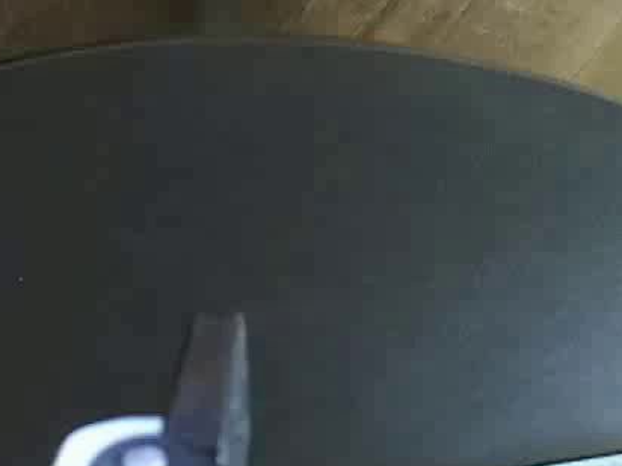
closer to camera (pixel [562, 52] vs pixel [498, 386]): pixel [498, 386]
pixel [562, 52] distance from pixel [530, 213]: 36.1 inches
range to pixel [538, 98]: 20.0 inches
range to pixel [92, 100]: 19.3 inches
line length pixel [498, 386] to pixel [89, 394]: 7.9 inches
